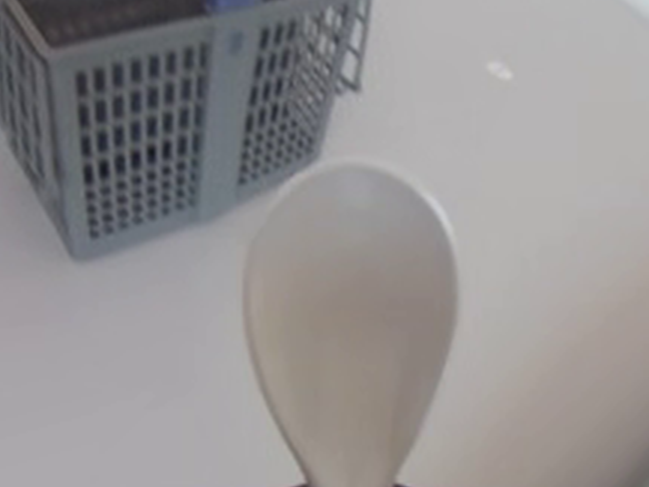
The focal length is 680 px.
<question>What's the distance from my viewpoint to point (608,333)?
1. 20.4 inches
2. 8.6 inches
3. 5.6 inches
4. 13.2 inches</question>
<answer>4</answer>
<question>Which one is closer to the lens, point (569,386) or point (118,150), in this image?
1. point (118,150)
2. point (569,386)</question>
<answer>1</answer>
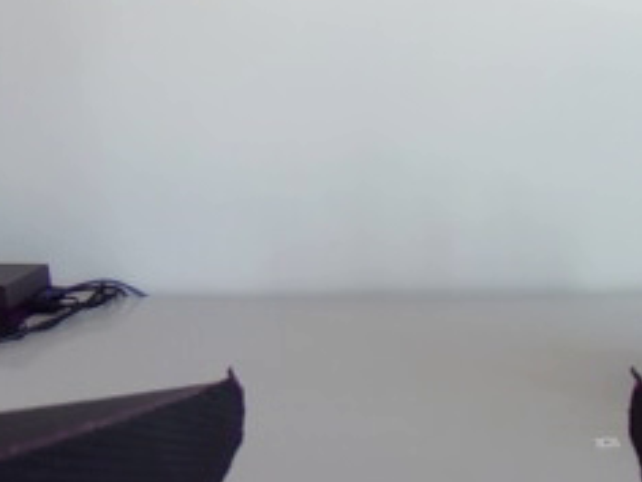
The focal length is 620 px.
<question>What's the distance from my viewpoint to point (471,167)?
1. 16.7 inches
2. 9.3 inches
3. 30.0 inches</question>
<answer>3</answer>
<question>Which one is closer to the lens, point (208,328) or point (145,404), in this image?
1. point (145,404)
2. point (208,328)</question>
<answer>1</answer>
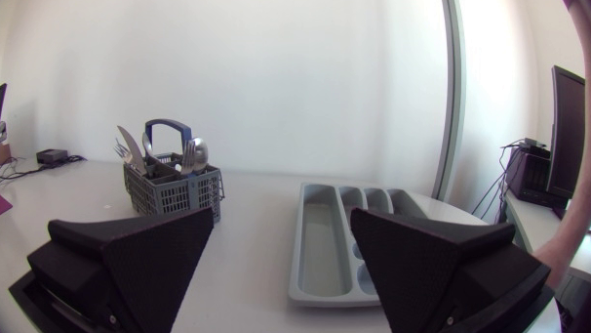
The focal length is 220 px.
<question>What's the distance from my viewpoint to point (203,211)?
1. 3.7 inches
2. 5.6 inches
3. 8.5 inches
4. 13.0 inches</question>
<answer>1</answer>
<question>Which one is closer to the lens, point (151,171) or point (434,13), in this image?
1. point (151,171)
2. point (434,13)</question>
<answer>1</answer>
